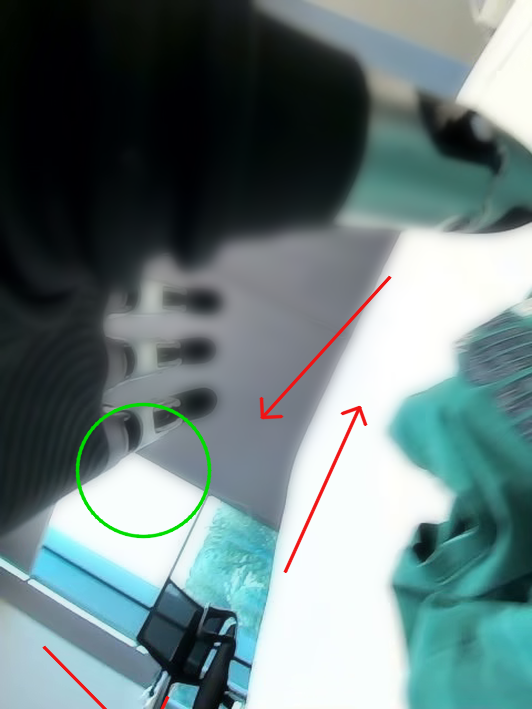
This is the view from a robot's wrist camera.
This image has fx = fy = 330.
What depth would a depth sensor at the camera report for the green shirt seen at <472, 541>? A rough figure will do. 13 cm
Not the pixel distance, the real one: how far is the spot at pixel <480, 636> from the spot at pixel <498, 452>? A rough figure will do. 6 cm
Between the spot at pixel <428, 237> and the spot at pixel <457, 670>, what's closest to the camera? the spot at pixel <457, 670>
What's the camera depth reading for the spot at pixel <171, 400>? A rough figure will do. 17 cm
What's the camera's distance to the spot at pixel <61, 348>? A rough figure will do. 6 cm
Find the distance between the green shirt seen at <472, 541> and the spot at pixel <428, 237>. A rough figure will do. 55 cm
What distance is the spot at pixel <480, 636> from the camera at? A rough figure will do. 12 cm
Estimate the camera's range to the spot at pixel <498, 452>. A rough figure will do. 13 cm
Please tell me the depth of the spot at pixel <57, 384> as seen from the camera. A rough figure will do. 7 cm
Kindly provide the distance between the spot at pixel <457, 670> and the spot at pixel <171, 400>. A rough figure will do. 15 cm
